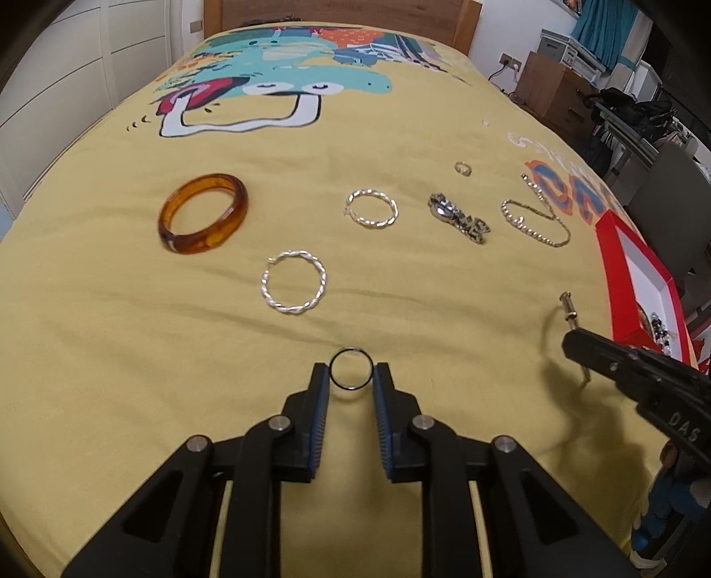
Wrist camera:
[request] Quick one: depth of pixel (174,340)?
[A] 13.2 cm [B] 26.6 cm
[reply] A
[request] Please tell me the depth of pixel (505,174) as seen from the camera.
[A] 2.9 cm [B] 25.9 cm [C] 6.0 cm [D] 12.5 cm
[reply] B
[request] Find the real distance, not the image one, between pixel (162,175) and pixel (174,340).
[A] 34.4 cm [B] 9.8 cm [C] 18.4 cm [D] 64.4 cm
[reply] C
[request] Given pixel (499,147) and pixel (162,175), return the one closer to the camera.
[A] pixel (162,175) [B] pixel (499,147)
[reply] A
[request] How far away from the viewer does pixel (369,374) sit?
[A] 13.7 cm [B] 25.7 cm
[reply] A
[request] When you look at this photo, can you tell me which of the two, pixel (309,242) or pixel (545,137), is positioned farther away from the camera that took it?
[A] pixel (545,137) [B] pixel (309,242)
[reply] A
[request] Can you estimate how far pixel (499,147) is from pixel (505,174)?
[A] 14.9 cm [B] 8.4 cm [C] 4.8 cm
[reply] B
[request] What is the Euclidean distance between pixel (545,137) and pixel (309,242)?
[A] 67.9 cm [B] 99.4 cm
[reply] A
